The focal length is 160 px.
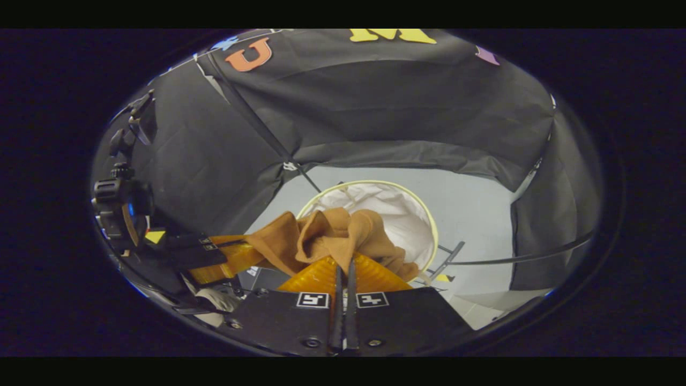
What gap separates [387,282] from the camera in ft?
0.31

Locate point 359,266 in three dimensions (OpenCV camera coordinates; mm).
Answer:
(12, 54, 119)

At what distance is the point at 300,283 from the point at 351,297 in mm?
37

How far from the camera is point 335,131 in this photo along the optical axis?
3.000 ft

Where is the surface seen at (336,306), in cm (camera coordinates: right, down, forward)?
(-0.3, 6.0, 7.0)

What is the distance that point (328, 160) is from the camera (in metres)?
1.11

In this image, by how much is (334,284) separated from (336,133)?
101.6 centimetres

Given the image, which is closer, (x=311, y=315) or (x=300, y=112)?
(x=311, y=315)

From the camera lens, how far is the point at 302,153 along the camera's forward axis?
1064 mm

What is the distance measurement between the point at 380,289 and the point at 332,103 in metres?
0.89

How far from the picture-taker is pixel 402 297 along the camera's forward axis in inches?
2.64

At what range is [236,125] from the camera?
57.9cm

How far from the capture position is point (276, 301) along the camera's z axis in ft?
0.21

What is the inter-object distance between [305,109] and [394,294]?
928 millimetres

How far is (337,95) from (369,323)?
0.88m

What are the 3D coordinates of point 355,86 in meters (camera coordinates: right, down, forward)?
(0.057, -0.637, 0.540)

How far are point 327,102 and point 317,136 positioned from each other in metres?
0.33

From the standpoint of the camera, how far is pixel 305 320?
0.05 meters

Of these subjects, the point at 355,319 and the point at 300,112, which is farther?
the point at 300,112

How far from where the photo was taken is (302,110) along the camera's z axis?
2.294ft
